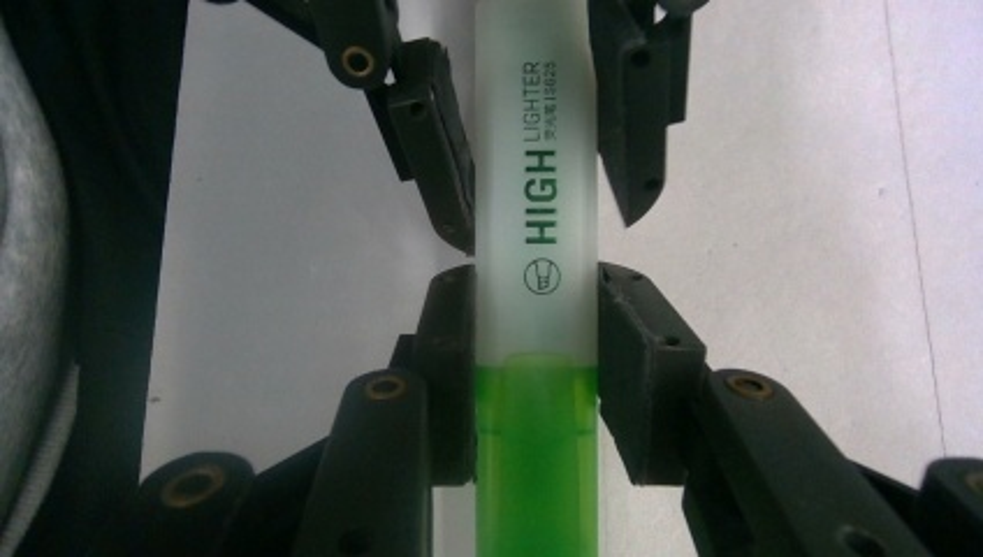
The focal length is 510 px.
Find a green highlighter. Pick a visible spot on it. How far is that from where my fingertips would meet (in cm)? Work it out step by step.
Where the fingertips would meet: at (530, 307), depth: about 11.2 cm
Green highlighter: at (536, 121), depth: about 8.2 cm
Forward = object depth - fingertip depth = 8.2 - 11.2 = -3.0 cm
Right of the fingertips: about -0.1 cm
Down from the fingertips: about -3.2 cm
Total distance = sqrt(forward^2 + right^2 + down^2) = sqrt((-3.0)^2 + (-0.1)^2 + (-3.2)^2) = 4.4 cm
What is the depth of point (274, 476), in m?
0.062
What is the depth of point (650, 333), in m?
0.070
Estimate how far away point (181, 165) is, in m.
0.127
